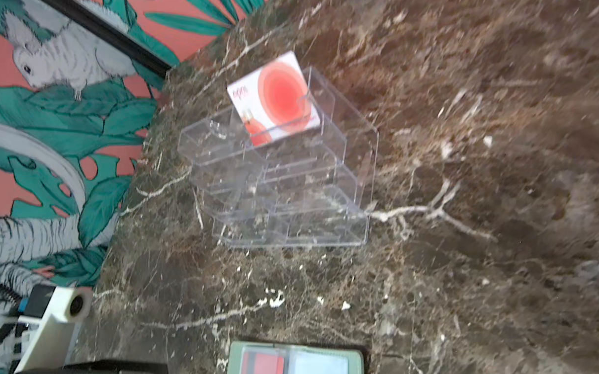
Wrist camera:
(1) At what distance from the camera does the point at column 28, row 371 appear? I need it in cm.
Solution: 28.4 cm
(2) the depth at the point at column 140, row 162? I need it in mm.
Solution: 769 mm
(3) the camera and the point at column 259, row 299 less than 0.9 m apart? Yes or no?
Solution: yes
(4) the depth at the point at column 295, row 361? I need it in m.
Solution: 0.279 m
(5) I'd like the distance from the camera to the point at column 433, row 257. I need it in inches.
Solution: 9.3 in
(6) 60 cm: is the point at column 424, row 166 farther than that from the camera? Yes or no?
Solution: no
